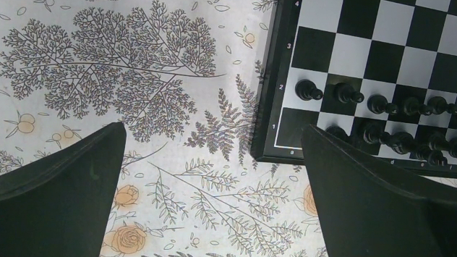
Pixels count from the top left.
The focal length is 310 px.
Query: whats the distance gripper tips -> the black chessman seen at (x=308, y=93)
[mm] Answer in JSON.
Result: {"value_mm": 114}
